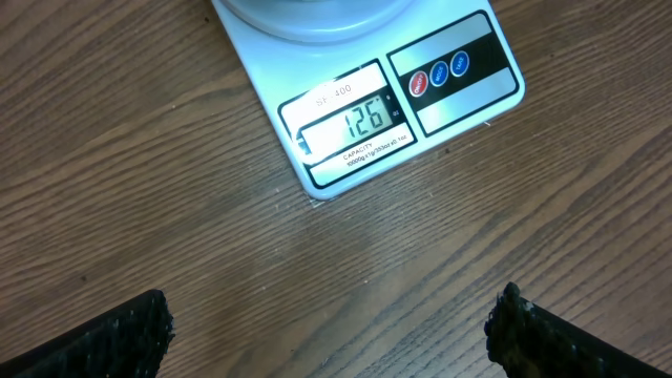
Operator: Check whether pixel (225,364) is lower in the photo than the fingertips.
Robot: Yes.
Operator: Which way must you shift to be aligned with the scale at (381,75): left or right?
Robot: Right.
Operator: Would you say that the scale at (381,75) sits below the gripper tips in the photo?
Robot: No.
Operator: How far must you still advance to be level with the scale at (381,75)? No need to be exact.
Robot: Around 14 centimeters.
